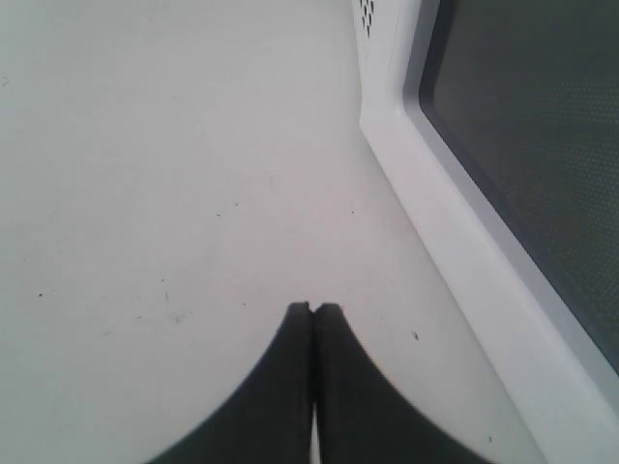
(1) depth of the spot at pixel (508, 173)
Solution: Looks like 0.217 meters.
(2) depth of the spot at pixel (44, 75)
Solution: Looks like 0.438 meters.
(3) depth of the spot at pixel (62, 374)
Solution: Looks like 0.229 meters.
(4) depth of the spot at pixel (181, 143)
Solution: Looks like 0.374 meters.
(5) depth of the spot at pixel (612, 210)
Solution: Looks like 0.165 meters.
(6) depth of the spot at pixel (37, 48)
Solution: Looks like 0.475 meters.
